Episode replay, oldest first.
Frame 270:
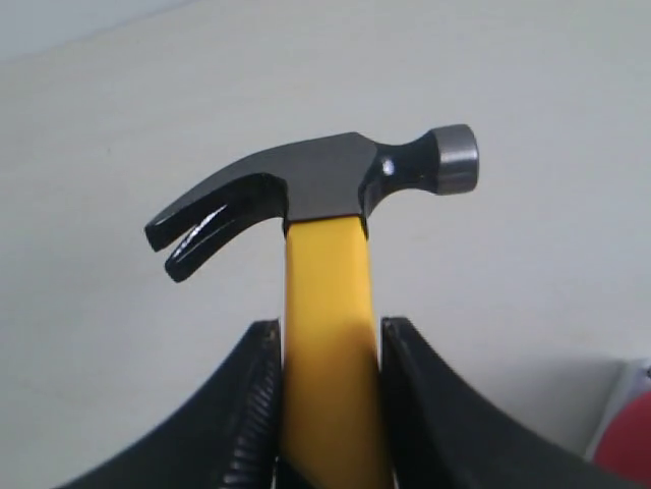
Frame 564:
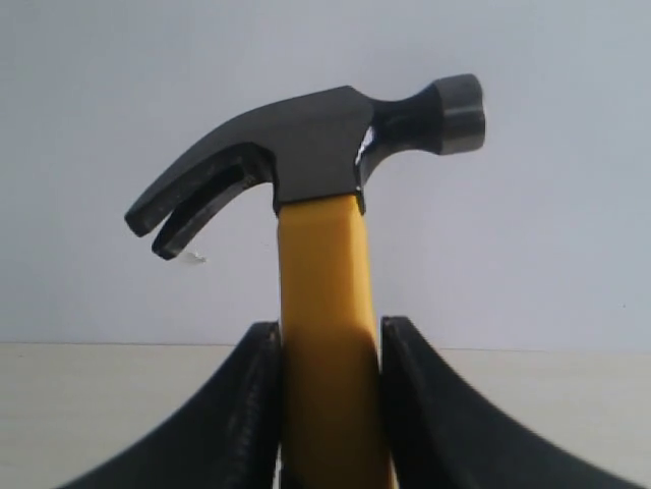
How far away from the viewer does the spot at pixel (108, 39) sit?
0.431 m
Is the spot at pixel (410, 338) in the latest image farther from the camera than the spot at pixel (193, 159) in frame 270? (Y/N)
N
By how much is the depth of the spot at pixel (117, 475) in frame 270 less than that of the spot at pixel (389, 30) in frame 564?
0.393 m
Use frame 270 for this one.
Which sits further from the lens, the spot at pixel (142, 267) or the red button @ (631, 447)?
the spot at pixel (142, 267)
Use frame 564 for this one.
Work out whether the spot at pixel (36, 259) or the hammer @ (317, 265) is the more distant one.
the spot at pixel (36, 259)
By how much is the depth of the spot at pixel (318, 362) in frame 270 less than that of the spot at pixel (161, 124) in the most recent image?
0.377 m
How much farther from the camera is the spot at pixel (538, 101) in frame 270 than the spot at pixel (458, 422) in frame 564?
0.217 m
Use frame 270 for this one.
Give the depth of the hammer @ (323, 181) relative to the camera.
0.124 m
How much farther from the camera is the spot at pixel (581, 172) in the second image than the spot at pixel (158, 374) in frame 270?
0.238 m
